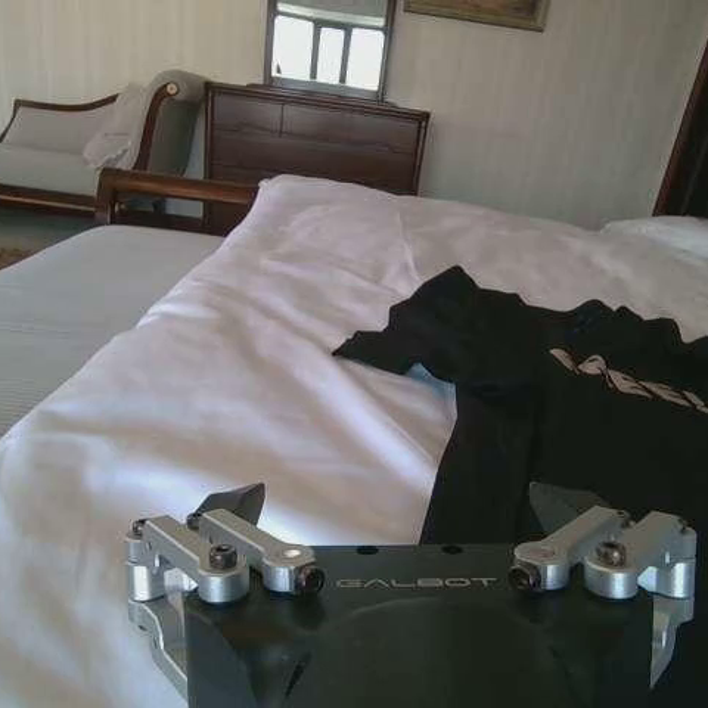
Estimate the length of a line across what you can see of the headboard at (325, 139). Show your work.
True size ≈ 111.4 cm
Endpoints: (207, 131), (423, 146)
Size in the image = √((423 − 207)² + (146 − 131)²) = 217 px
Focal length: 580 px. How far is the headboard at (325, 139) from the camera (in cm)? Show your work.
Depth = focal length × true size ÷ size in the image = 580 × 111.4 ÷ 217 = 297.8 cm
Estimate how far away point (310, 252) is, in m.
0.884
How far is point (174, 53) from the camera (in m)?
3.221
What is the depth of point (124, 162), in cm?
280.6
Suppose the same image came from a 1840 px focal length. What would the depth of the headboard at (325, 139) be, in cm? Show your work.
Depth = focal length × true size ÷ size in the image = 1840 × 111.4 ÷ 217 = 944.6 cm
